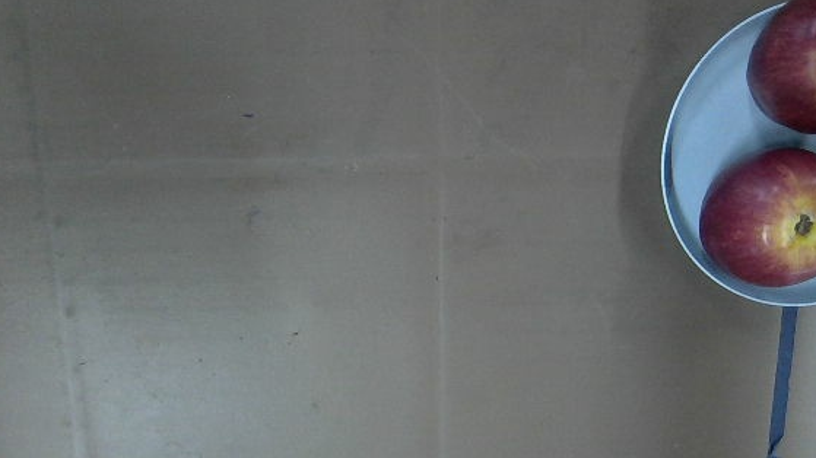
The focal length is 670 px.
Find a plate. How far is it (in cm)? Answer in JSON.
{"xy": [716, 129], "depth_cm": 41.7}
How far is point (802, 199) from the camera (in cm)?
36.0
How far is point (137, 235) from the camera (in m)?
0.43
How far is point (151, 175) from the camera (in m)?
0.42
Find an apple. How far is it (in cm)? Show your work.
Pixel: (777, 223)
Endpoints: (751, 158), (805, 279)
Size in the image = sqrt((805 - 751)^2 + (279 - 158)^2) = 133 px
True size ≈ 7.4 cm
Depth = focal length * true size / size in the image = 670 * 7.4 / 133 = 37.3 cm
